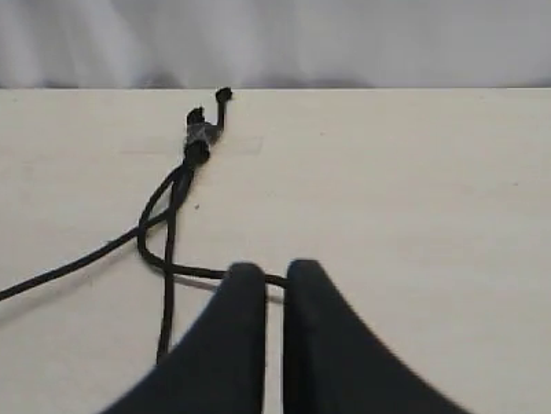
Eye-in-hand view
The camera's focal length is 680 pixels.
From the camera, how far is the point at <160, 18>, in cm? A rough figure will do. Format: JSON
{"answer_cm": 72}
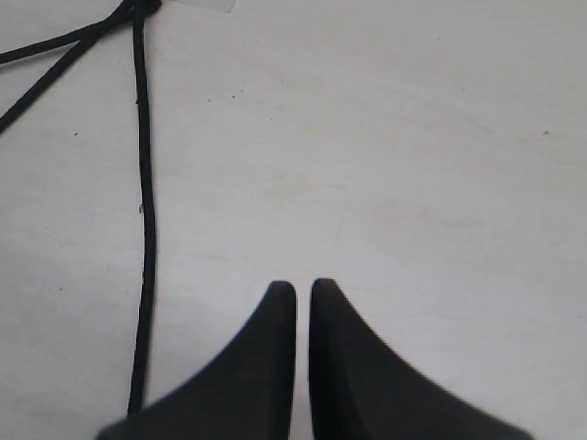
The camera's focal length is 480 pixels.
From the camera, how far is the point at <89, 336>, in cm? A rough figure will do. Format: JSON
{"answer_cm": 28}
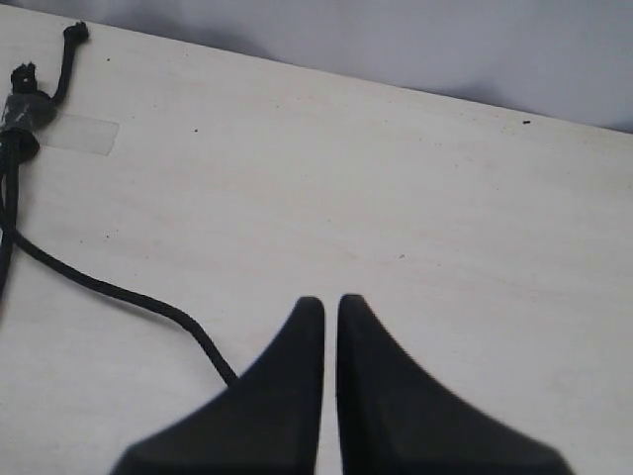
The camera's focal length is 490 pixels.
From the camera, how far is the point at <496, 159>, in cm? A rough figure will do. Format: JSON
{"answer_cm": 41}
